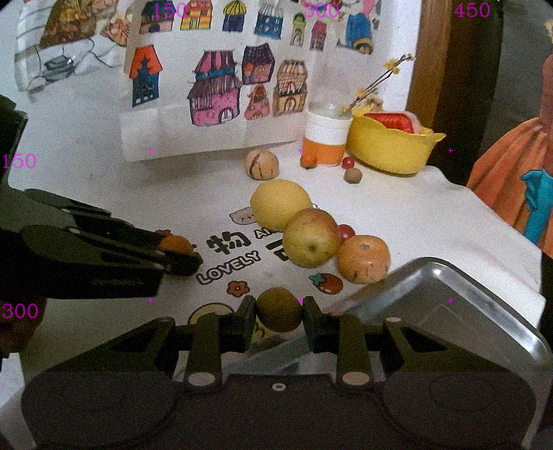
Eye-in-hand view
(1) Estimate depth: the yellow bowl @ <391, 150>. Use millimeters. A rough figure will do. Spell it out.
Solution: Four hundred thirty-one millimetres
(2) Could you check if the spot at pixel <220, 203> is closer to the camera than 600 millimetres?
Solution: Yes
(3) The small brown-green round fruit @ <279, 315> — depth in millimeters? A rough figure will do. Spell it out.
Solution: One hundred thirty-five millimetres
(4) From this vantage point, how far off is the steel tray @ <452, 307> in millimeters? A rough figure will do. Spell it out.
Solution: Two hundred eight millimetres
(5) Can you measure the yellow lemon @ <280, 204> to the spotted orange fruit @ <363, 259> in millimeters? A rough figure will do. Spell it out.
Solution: Ninety-nine millimetres
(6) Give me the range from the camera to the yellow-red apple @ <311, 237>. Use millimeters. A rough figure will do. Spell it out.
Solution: Two hundred sixteen millimetres
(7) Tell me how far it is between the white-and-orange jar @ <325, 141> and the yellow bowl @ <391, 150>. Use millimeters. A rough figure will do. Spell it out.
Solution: One hundred twenty-one millimetres
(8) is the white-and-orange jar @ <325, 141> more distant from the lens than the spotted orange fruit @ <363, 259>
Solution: Yes
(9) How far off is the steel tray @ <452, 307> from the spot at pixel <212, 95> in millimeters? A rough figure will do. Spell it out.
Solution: Three hundred ninety-five millimetres
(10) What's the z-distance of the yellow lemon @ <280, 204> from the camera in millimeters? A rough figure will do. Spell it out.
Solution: Two hundred sixty-three millimetres
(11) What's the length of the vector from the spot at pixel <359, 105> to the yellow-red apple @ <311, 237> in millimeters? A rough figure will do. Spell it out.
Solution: Three hundred fifty-one millimetres
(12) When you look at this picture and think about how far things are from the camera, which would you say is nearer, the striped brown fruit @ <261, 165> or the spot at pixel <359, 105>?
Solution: The striped brown fruit @ <261, 165>
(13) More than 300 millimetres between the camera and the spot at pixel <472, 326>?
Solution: No
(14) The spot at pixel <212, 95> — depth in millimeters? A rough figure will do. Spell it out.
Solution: Three hundred thirty-four millimetres
